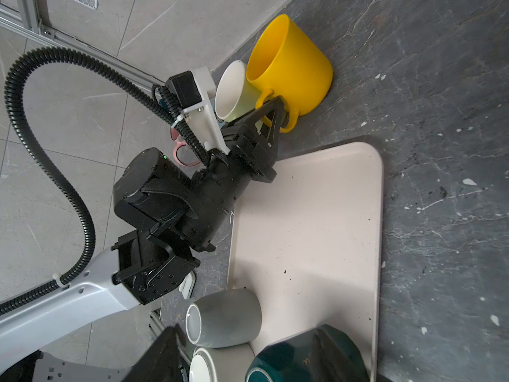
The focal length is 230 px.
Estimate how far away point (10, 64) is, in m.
0.598
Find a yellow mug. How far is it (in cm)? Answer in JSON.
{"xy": [289, 69], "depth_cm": 28.5}
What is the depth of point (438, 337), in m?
0.204
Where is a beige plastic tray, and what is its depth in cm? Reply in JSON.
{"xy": [307, 220], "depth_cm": 33.0}
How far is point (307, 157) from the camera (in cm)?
33.7
